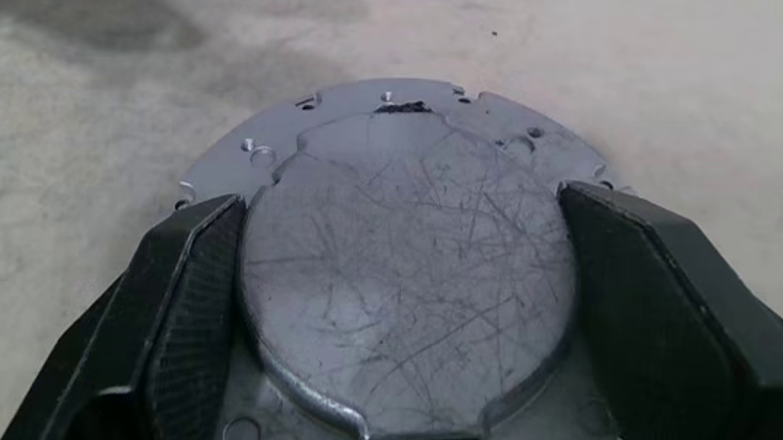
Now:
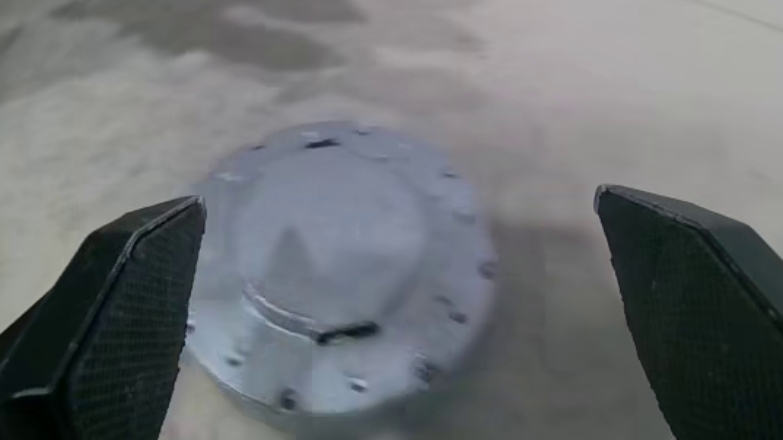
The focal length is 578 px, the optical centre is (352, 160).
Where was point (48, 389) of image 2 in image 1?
on the gripper
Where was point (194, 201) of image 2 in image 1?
on the gripper
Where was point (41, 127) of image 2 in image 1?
out of view
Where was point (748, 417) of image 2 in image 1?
on the gripper
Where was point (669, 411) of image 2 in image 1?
on the gripper
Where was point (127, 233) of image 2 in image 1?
on the gripper
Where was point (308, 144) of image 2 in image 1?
moved
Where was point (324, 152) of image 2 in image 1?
moved
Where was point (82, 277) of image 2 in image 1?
on the gripper
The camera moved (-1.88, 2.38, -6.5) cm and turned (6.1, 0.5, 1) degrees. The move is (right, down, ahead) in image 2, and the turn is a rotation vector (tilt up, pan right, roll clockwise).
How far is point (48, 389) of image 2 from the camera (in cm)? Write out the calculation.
Match in image 1: it moves with the camera, so can't triangulate
Depth by eye ≈ 5.6 cm
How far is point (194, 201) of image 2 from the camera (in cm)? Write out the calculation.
Match in image 1: it moves with the camera, so can't triangulate
Depth by eye ≈ 10.1 cm
